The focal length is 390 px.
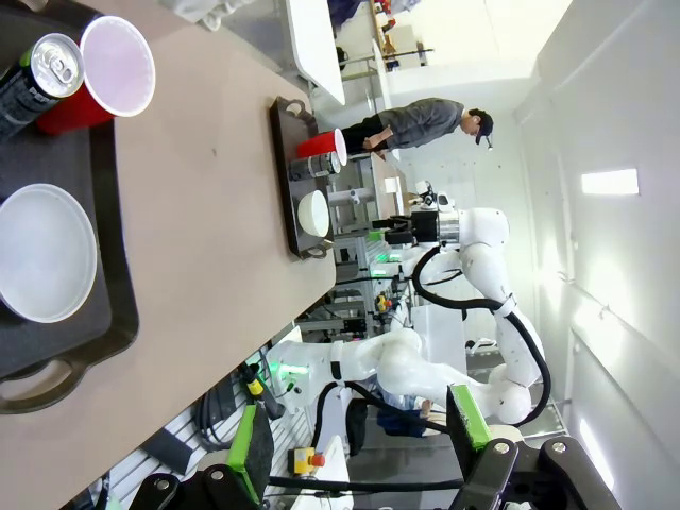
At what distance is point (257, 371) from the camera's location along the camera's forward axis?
0.890 meters

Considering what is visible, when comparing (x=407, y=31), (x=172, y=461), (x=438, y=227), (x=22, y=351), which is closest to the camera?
(x=22, y=351)

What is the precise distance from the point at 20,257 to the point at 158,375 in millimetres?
260

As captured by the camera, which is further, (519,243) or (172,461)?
(519,243)

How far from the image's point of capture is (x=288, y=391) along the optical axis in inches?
40.83

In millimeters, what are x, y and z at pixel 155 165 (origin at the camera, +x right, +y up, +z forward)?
(-242, 135, 482)

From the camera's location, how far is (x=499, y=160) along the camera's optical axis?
470.1 centimetres

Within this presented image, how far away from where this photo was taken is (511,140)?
4.624 metres

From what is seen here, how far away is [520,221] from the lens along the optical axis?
15.728 feet

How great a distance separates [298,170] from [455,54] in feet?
13.976

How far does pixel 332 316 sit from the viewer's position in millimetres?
2703

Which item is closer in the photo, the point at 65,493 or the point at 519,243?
the point at 65,493

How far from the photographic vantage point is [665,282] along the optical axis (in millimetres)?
2026

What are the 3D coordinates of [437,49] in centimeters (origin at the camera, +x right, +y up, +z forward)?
(129.0, 261.2, 409.1)

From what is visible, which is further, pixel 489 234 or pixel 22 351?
pixel 489 234

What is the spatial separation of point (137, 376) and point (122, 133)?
0.309 metres

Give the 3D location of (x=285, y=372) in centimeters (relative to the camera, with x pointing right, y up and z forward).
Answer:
(-12.8, -30.1, 103.1)

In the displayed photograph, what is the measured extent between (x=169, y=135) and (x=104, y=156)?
0.168 meters

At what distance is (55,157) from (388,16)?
484.3 centimetres

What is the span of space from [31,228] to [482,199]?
5181 mm

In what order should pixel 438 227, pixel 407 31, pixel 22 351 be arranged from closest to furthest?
pixel 22 351 → pixel 438 227 → pixel 407 31

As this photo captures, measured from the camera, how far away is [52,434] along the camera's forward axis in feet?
0.984

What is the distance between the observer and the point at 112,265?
0.377 meters
